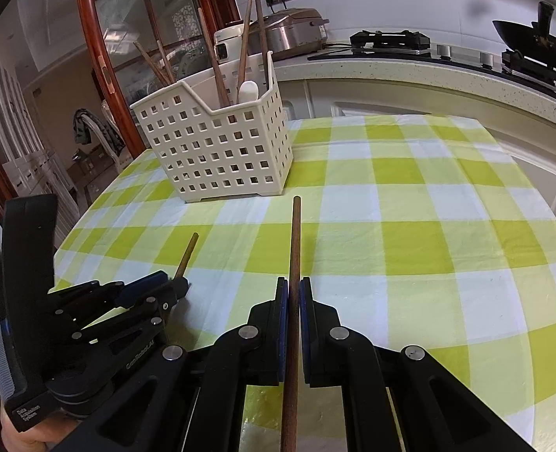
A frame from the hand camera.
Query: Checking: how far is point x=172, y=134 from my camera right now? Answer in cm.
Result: approx. 22.7 centimeters
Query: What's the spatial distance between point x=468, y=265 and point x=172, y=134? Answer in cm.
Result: approx. 30.2 centimeters
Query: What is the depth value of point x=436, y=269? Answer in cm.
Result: approx. 15.1 centimeters
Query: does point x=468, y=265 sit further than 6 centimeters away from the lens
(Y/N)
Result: Y
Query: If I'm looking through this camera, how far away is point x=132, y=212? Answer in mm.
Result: approx. 336 millimeters
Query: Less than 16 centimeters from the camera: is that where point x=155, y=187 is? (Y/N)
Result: N
